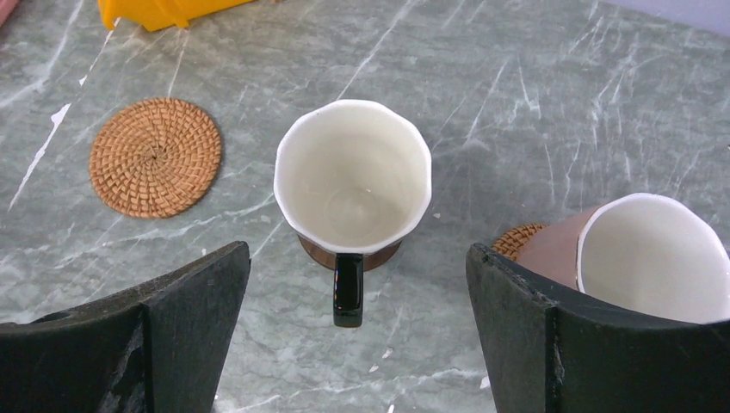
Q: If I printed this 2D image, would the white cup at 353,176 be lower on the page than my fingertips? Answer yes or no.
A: No.
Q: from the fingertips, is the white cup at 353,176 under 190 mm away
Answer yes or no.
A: Yes.
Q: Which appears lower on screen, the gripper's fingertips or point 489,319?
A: Point 489,319.
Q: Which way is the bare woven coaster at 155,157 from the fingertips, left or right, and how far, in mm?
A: Left by 176 mm.
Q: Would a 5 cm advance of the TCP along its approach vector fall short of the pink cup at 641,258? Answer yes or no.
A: No.
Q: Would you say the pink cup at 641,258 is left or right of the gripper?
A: Right.
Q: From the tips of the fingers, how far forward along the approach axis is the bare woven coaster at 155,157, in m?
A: 0.147 m.
